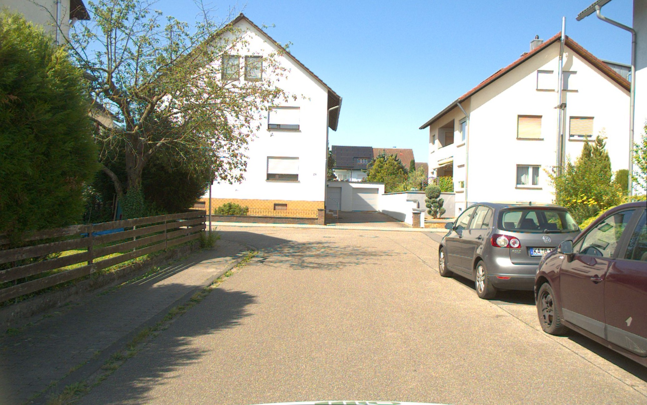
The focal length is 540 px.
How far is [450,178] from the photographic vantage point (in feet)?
117

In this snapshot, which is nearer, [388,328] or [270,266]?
[388,328]

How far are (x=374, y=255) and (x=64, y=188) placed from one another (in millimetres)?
9395

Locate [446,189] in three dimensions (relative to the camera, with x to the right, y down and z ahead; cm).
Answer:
(770, -61, 3553)

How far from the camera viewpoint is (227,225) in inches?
1117

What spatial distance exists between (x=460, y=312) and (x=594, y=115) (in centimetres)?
2848

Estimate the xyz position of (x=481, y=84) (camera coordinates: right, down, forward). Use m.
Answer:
(8.84, -6.34, 31.48)

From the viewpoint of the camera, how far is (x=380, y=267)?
41.4 feet

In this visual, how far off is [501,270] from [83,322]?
6071mm

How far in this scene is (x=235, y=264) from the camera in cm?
1262

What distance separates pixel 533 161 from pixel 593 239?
90.8ft

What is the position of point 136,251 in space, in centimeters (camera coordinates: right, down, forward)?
(-424, 109, 1198)

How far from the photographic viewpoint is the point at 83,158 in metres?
7.12

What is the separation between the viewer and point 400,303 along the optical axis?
321 inches

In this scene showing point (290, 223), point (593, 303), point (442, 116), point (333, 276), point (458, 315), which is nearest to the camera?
point (593, 303)

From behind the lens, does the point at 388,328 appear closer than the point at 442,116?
Yes

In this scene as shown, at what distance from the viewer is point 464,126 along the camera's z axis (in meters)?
34.9

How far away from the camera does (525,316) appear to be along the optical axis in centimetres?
761

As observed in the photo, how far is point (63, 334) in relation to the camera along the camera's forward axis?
19.9 feet

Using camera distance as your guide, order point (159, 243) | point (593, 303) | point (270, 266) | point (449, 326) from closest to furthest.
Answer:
point (593, 303) → point (449, 326) → point (270, 266) → point (159, 243)

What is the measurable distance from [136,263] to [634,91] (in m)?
14.1

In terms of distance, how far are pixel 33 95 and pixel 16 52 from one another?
44 cm

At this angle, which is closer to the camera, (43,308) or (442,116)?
(43,308)
